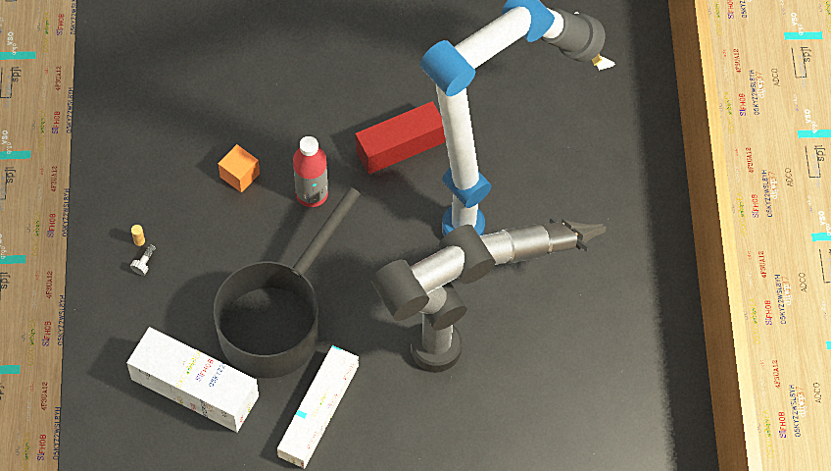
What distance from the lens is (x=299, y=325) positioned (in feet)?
11.332

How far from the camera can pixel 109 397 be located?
3.396m

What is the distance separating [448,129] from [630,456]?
25.04 inches

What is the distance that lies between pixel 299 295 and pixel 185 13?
601mm

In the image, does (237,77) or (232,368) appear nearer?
(232,368)

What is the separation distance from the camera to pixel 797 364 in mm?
4404

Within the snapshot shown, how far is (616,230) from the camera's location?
3546mm

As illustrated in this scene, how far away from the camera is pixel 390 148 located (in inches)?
139.41

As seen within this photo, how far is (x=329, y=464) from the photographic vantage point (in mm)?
3350

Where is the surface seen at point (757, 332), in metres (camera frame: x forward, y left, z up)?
(4.436, -0.731, -0.206)

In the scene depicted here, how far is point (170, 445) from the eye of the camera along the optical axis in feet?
11.026

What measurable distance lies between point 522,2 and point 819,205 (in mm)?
1637

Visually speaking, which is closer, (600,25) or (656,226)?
(600,25)

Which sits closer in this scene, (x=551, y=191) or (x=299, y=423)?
(x=299, y=423)

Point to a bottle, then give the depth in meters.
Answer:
(311, 173), 3.448 meters

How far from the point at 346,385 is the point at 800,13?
187.8cm

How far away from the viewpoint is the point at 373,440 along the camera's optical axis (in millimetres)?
3370

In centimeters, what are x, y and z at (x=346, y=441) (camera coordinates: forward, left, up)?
(336.9, 11.2, -33.3)
